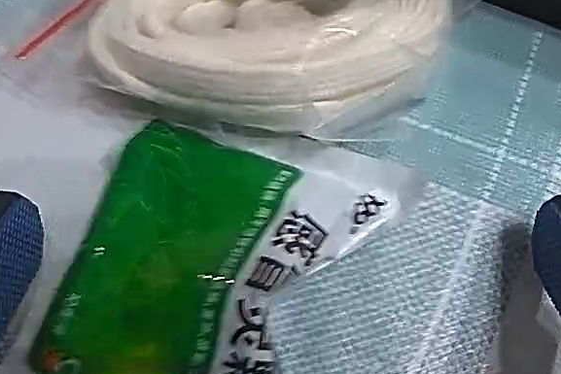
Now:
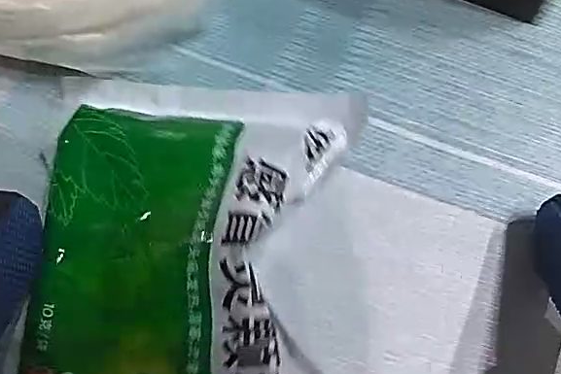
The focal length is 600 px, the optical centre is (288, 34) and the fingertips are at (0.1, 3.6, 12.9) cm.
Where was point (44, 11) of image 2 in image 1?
[284, 74]
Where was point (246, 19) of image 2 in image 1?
[466, 86]
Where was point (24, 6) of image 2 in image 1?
[254, 68]
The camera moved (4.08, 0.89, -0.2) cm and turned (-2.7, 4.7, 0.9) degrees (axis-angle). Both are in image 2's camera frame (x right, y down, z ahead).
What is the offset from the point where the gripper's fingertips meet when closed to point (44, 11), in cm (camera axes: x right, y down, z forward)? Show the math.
In image 1: (284, 74)
Lens distortion: too large to triangulate
Depth ≈ 11.9 cm
Right of the camera ≈ -5.2 cm
Down from the camera ≈ -0.5 cm
Offset = (right, down, depth) - fingertips = (-5.2, -0.5, 11.9) - (0.1, 3.6, 12.9) = (-5.3, -4.1, -1.0) cm
Is that point where the fingertips would close? no
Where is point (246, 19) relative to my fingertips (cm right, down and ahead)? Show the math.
In image 1: (466, 86)
Lens distortion: small
Corrected for the turn = (466, 86) rotated by (2.7, -4.7, -0.9) degrees = (414, 54)
Disparity in x = 414 - 246 = 168 px
Pixels from centre = 414 - 288 = 126 px
Depth = (focal length * move right - pixels from centre * move ahead) / disparity = (600 * 4.08 - 126 * (-0.2)) / 168 = (2448 - (-25.2)) / 168 = 2473.2 / 168 = 14.7 cm
Right of the camera = (x - centre x) * depth / focal length = (246 - 288) * 14.7 / 600 = -1.0 cm
Down from the camera = (y - centre y) * depth / focal length = (19 - 34) * 14.7 / 600 = -0.4 cm
Offset = (right, down, depth) - fingertips = (-1.0, -0.4, 14.7) - (0.1, 3.6, 12.9) = (-1.1, -4.0, 1.8) cm
Is that point where the fingertips would close? no
